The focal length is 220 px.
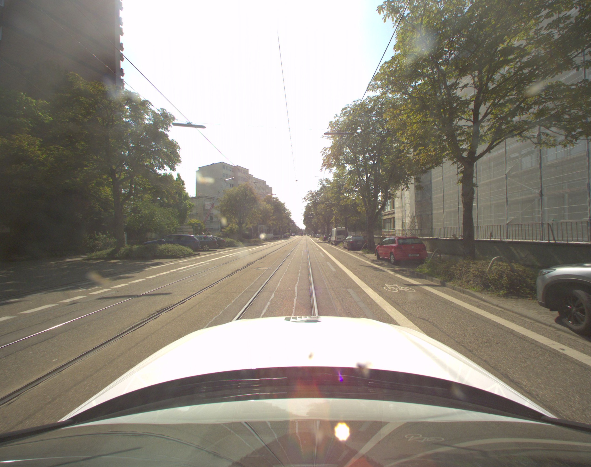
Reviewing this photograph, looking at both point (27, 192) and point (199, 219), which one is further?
point (199, 219)

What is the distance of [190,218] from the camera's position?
6053 centimetres

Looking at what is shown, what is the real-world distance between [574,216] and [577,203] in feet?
2.74

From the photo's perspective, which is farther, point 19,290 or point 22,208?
point 22,208

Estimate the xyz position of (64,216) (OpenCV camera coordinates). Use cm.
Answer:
(-1515, -97, 1422)

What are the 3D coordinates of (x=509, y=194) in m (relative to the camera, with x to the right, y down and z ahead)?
(16.97, -3.01, 17.92)

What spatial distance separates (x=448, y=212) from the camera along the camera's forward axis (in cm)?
2563

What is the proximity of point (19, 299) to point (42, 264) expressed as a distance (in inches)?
352

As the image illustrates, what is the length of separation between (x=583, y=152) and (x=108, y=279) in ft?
82.7

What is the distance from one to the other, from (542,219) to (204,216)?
60587 mm

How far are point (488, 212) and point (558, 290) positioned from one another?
20.8m

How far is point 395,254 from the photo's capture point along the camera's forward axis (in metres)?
11.1

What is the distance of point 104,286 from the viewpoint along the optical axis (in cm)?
701

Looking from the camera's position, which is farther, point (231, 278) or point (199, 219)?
point (199, 219)

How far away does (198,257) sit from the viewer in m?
16.1

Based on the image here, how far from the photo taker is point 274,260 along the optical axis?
12720 mm

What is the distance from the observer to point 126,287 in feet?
22.1

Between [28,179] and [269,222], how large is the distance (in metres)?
48.7

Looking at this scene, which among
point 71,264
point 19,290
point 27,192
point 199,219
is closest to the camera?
point 19,290

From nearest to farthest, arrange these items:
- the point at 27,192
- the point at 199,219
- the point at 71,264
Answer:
the point at 71,264, the point at 27,192, the point at 199,219

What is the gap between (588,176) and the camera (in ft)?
42.2

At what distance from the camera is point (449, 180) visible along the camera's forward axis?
82.7 ft

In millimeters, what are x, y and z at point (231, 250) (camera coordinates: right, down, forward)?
(-6871, 1864, 22410)
